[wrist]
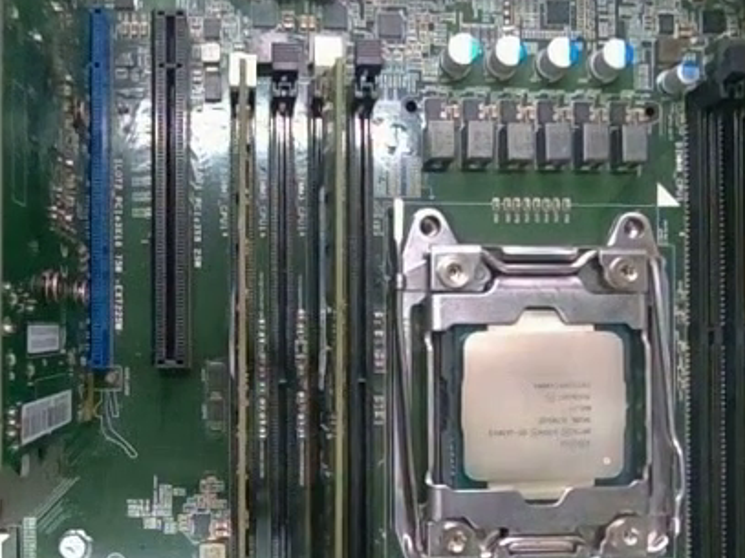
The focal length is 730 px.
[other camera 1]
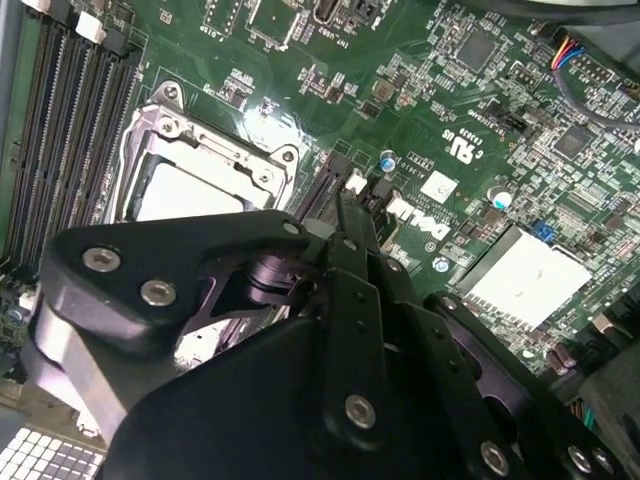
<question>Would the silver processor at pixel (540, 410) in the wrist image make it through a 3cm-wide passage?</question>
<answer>nope</answer>
